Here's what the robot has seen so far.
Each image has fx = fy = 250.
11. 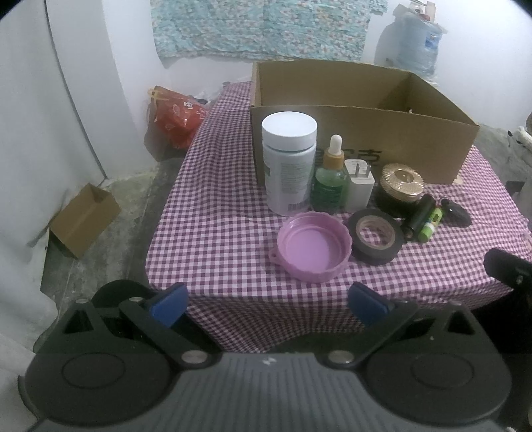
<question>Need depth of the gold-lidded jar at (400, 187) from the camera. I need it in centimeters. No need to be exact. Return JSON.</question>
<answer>{"answer_cm": 25}</answer>
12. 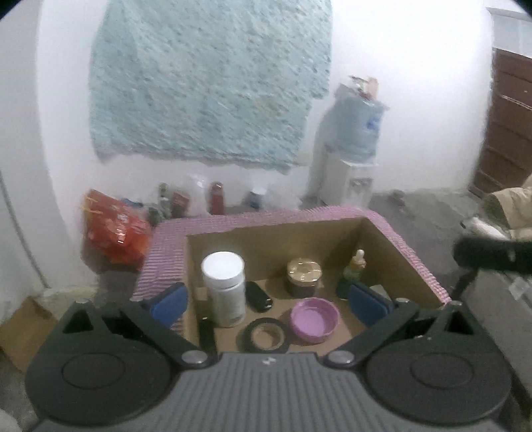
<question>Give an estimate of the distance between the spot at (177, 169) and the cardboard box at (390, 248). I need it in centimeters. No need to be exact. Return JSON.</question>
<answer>{"answer_cm": 132}</answer>
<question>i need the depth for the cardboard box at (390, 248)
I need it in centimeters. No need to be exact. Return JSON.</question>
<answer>{"answer_cm": 35}</answer>
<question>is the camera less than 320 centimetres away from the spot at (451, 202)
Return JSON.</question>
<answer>{"answer": true}</answer>
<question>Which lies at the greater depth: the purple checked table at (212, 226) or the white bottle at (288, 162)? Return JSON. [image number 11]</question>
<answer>{"answer": "purple checked table"}</answer>
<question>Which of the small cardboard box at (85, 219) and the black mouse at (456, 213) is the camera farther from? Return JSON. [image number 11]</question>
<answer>{"answer": "small cardboard box"}</answer>
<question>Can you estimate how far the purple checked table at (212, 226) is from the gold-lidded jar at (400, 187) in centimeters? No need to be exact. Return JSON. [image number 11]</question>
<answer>{"answer_cm": 22}</answer>
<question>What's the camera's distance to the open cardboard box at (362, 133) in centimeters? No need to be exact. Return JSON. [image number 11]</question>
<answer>{"answer_cm": 25}</answer>
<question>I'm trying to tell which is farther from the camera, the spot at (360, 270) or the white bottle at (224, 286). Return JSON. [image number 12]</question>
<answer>{"answer": "spot at (360, 270)"}</answer>
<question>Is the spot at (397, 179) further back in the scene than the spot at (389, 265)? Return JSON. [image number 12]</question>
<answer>{"answer": true}</answer>
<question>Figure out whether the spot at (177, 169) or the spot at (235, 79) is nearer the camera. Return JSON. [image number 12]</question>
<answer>{"answer": "spot at (235, 79)"}</answer>
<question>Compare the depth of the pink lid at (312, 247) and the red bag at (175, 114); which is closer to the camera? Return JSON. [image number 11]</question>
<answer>{"answer": "pink lid"}</answer>
